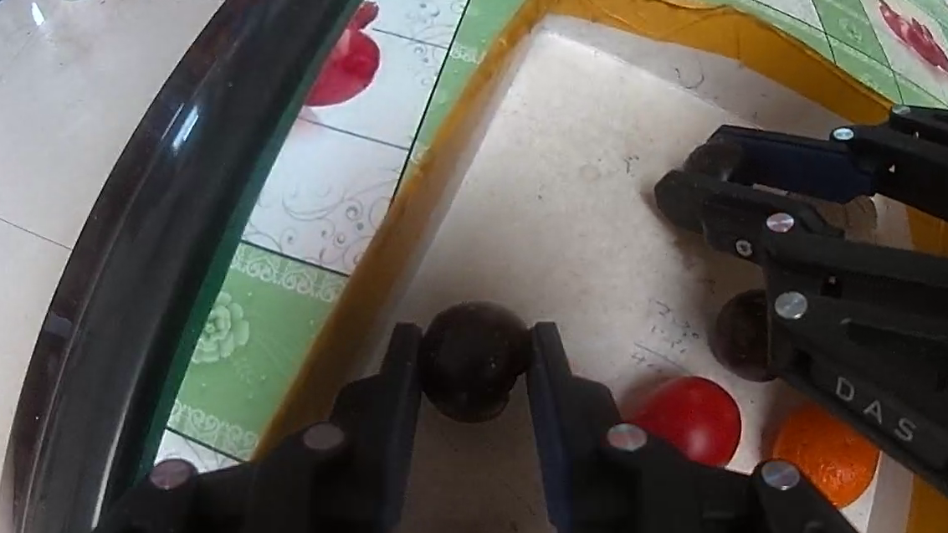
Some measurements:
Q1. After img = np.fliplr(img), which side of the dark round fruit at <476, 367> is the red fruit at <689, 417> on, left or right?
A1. left

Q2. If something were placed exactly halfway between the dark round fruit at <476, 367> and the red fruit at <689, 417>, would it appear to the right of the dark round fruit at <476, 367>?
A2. yes

